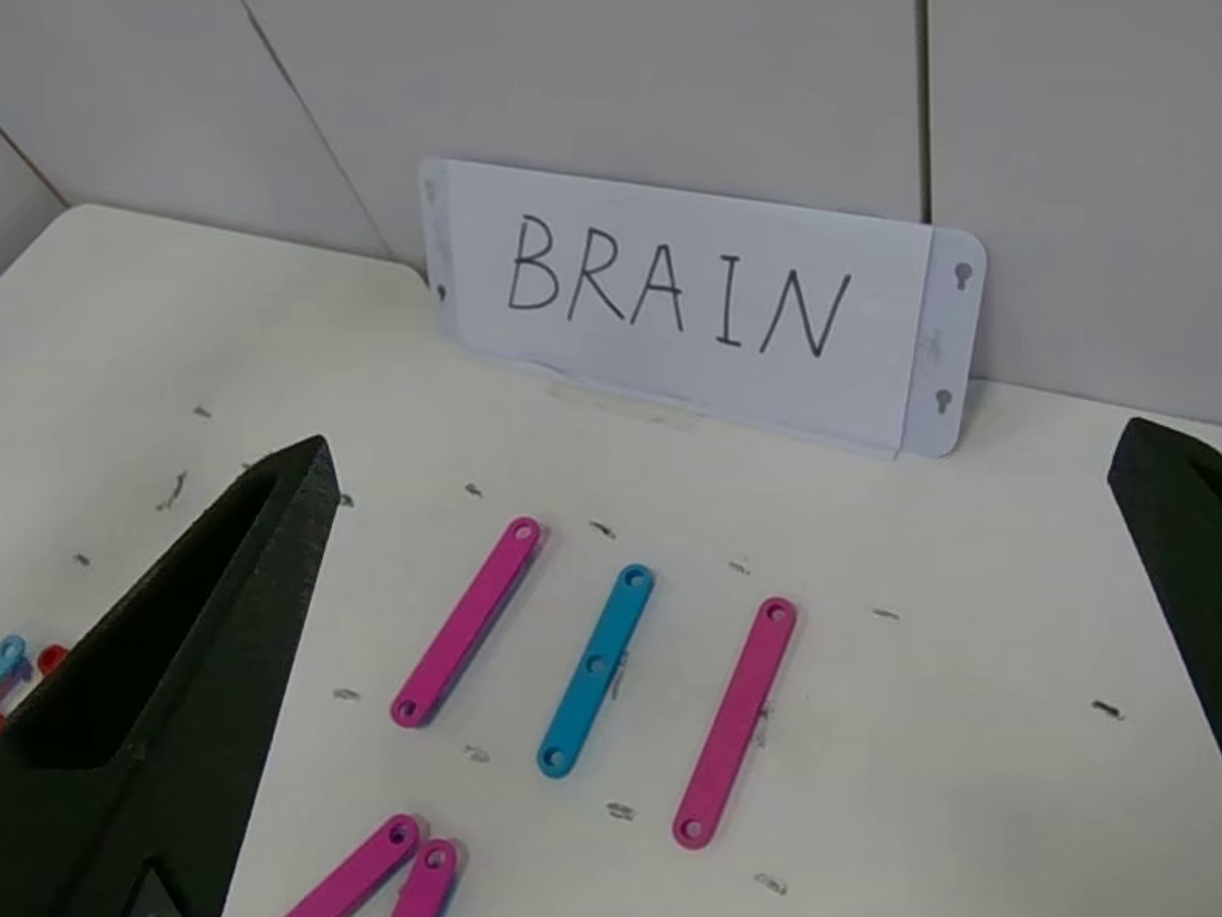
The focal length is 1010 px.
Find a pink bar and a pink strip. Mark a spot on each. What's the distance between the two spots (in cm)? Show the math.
Pink bar: pixel (484, 599), depth ≈ 54.3 cm
Pink strip: pixel (697, 816), depth ≈ 45.4 cm
Offset across the image ≈ 14.1 cm
Depth offset = 54.3 − 45.4 = 8.9 cm
Total distance = √(offset across the image² + depth offset²) = √(14.1² + 8.9²) = 16.7 cm
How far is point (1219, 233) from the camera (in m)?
0.422
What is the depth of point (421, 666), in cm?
52.8
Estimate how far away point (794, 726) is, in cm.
47.4
